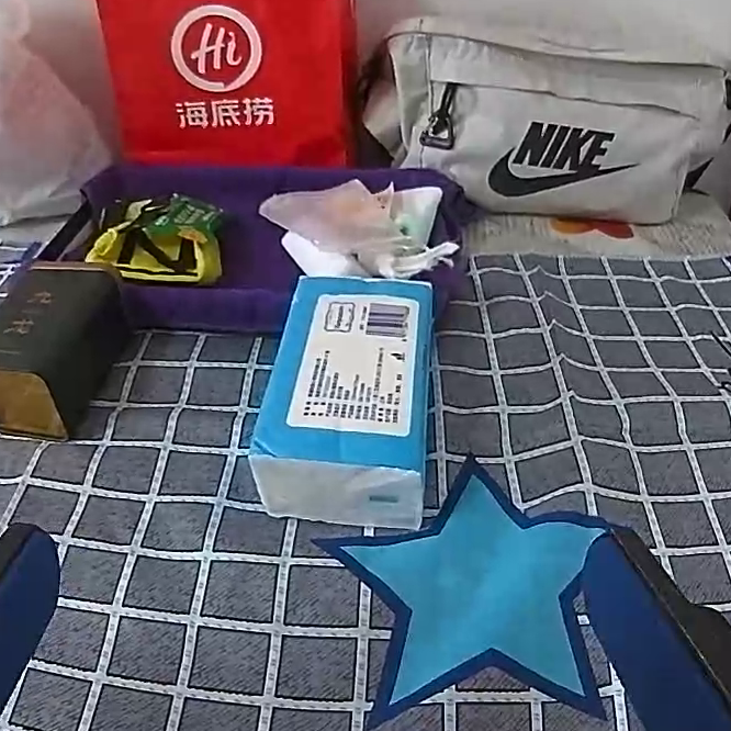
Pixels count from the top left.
If you faced the camera, which of your ears, right or left, would be nearer to the red paper bag @ (x=226, y=20)?
Options: left | right
Answer:
right
After setting the jaws for the box @ (x=336, y=447) and then reaching for the grey Nike bag @ (x=542, y=124), is the jaw gap too wide or too narrow?
Options: too wide | too narrow
Answer:
too narrow
Poking the red paper bag @ (x=226, y=20) so it moves away from the image's vertical centre line: left or right side?
Options: left | right
Answer:
right
